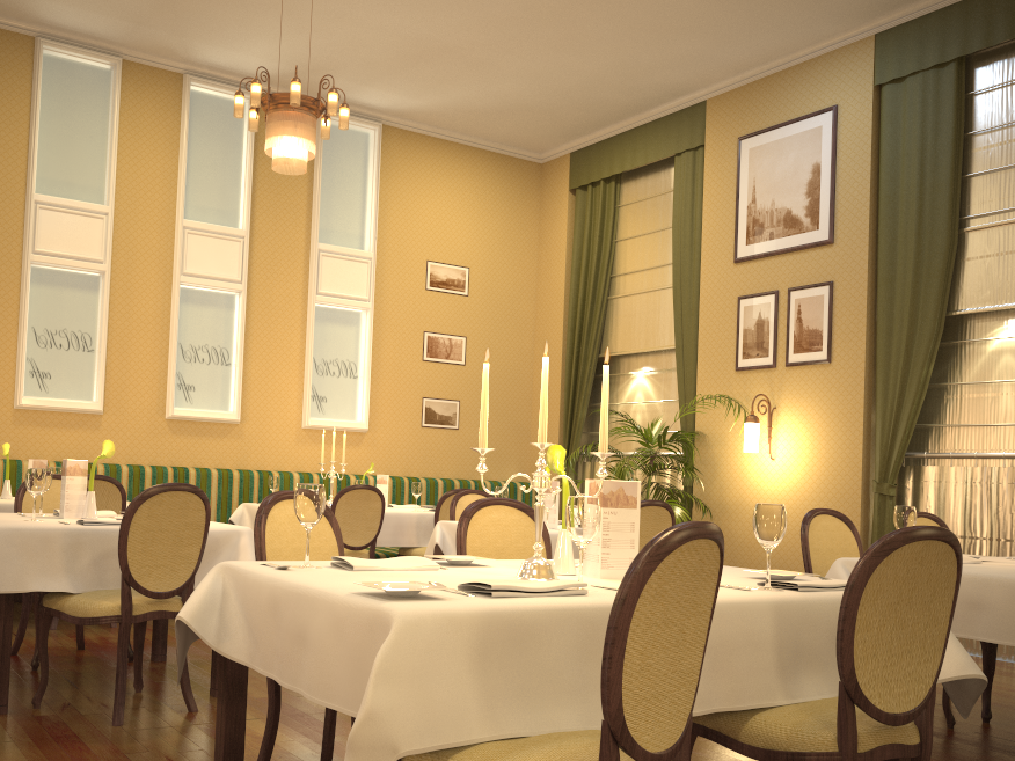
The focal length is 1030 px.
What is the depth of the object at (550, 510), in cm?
575.3
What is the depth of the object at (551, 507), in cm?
605.2
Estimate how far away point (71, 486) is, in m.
4.777
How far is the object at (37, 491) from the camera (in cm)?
446.6
